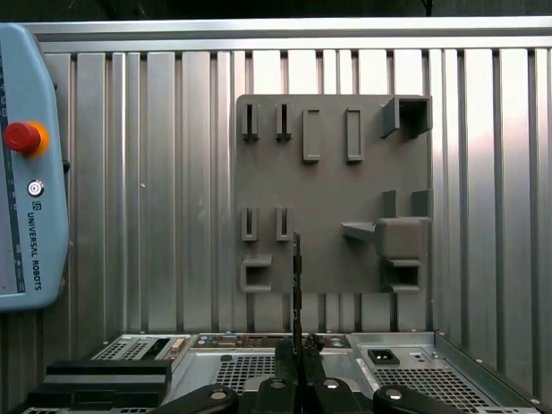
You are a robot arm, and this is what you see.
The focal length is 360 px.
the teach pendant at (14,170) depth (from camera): 13.9 inches
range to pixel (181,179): 15.4 inches
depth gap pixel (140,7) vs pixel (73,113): 32.2 inches
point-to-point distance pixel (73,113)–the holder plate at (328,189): 11.7 inches
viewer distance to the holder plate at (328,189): 15.2 inches
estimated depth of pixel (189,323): 15.3 inches
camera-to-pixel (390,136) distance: 15.2 inches
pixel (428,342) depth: 14.8 inches
